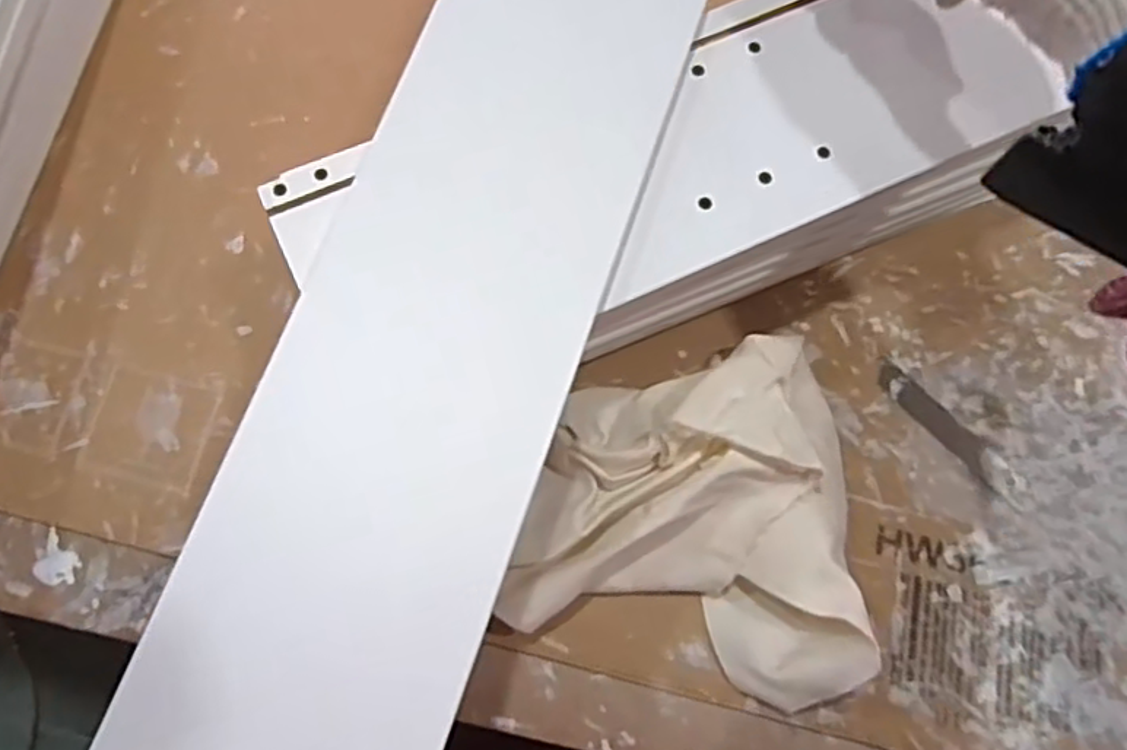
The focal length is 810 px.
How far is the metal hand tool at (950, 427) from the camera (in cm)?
44.4
